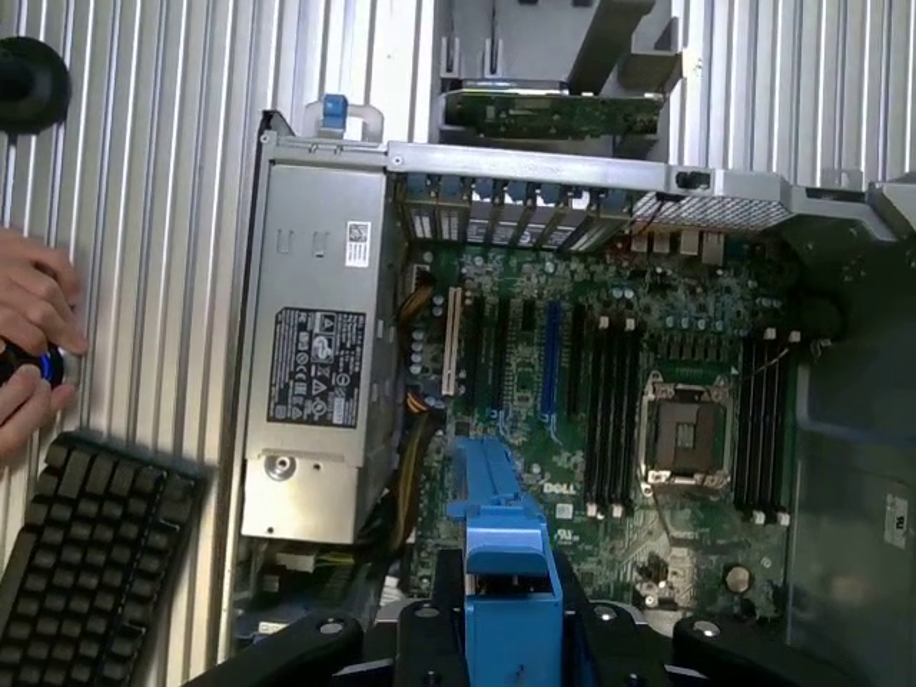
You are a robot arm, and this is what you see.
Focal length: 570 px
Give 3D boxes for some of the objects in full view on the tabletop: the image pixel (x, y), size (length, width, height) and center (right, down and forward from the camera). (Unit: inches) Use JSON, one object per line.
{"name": "black round object", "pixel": [822, 315], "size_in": [1.6, 0.6, 2.7], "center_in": [11.2, -0.8, 17.8]}

